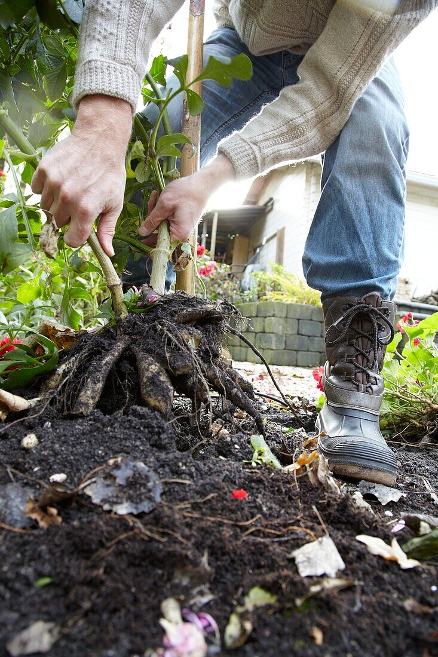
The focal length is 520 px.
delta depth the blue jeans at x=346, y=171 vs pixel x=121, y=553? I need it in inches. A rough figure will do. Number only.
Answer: 17
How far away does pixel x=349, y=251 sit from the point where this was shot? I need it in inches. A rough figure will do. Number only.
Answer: 34
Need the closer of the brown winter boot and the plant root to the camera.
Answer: plant root
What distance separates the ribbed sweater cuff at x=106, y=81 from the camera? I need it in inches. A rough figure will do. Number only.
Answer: 25
